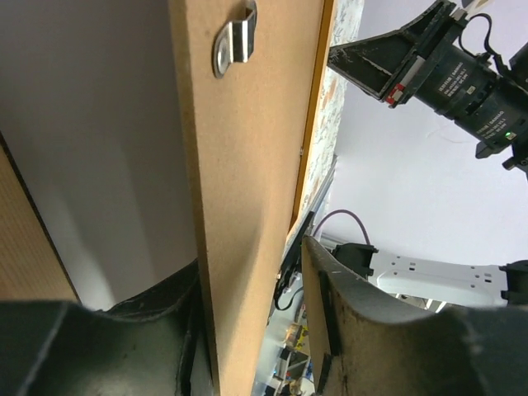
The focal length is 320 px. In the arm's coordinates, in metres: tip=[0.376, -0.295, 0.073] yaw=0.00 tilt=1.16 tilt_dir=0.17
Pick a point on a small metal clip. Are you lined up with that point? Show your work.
Small metal clip: at (235, 39)
Spot straight below the gripper: (152, 204)
Error right in the image ≈ -0.024 m, after correcting for the viewing angle (in raw pixels, the point is right of the landing spot)
Error up in the image ≈ 0.092 m
Image right, in the arm's axes = (cos(yaw), sin(yaw)) = (cos(0.00), sin(0.00)) = (1.000, 0.000)
Image up, in the arm's axes = (-sin(yaw), cos(yaw)) = (0.000, 1.000)
Move = error right * image right + error up * image up = -0.024 * (1.000, 0.000) + 0.092 * (0.000, 1.000) = (-0.024, 0.092) m
New position = tip + move = (0.376, -0.295) + (-0.024, 0.092) = (0.352, -0.203) m
Distance to move = sqrt((-0.024)^2 + 0.092^2) = 0.095 m
Lined up (within 0.02 m)? 0.095 >= 0.02, so no
